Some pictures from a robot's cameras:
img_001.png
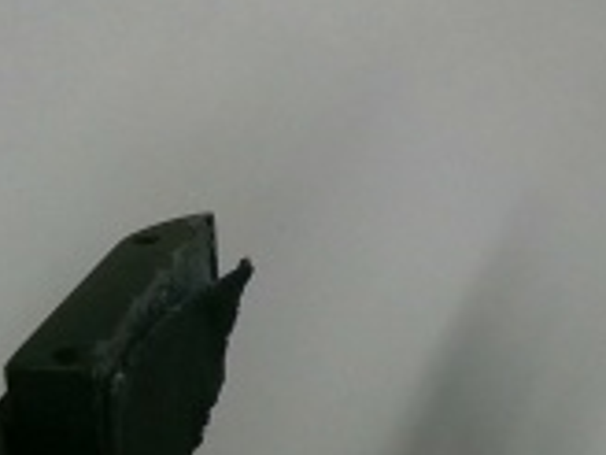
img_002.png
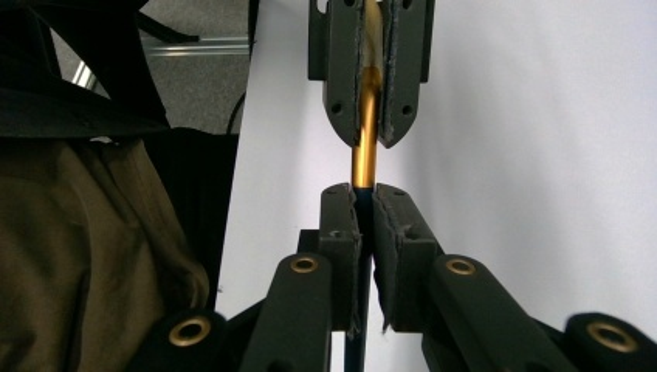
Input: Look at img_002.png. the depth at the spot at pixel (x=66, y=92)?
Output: The camera is 302 millimetres from the spot at pixel (x=66, y=92).
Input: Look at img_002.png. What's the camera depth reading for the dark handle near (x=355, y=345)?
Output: Approximately 86 millimetres.
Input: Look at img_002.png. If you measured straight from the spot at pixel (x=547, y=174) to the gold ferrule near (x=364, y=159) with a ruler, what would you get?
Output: Somewhere around 181 millimetres.
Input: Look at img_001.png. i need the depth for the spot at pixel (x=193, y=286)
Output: It's about 93 millimetres away.
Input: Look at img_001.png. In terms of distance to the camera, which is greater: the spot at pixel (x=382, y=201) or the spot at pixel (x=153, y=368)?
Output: The spot at pixel (x=382, y=201) is farther.
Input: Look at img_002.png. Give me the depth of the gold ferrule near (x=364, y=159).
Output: Estimated at 90 millimetres.
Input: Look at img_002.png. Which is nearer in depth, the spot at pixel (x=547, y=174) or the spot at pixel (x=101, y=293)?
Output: The spot at pixel (x=547, y=174) is nearer.
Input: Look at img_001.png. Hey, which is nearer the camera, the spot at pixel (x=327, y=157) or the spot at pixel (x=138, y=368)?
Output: I'd say the spot at pixel (x=138, y=368).
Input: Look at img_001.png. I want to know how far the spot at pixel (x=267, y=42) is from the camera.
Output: The camera is 212 millimetres from the spot at pixel (x=267, y=42).
